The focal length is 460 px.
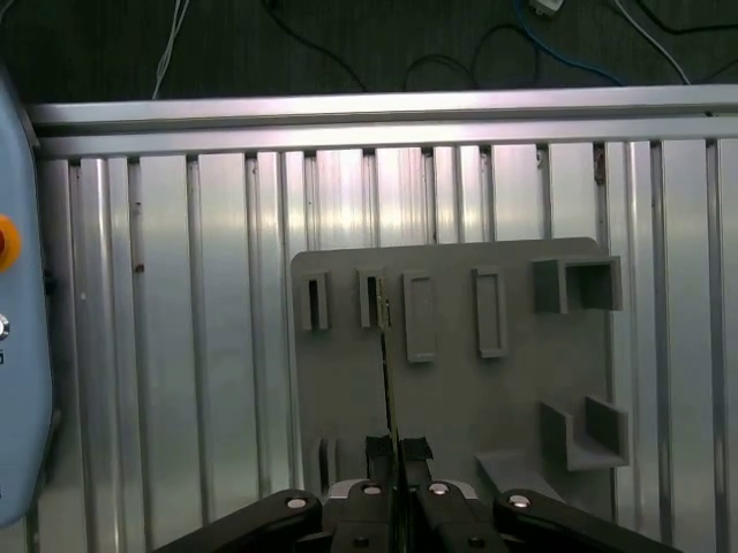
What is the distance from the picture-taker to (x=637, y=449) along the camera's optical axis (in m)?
0.315

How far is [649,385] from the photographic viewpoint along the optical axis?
0.315 metres

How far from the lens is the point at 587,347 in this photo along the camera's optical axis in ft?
1.008

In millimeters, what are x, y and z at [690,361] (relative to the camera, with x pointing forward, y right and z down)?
(316, 226, 54)

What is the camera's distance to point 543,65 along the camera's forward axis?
1.164 meters

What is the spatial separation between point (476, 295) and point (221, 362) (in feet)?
0.578

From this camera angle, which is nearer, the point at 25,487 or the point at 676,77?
the point at 25,487

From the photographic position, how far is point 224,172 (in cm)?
31.0

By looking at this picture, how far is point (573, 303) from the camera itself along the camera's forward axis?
1.008 feet

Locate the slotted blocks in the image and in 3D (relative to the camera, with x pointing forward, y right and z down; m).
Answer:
[370, 302], at (0.291, 0.002, 0.012)

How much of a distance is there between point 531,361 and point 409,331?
0.086 metres

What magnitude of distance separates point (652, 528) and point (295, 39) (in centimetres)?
120.9

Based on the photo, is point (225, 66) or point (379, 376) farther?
point (225, 66)

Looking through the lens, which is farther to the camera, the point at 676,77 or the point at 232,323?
the point at 676,77

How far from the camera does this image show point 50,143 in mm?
304

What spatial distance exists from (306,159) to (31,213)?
0.171m

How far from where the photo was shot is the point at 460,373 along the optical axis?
304 millimetres

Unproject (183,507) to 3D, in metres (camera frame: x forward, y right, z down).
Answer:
(0.310, -0.125, 0.154)
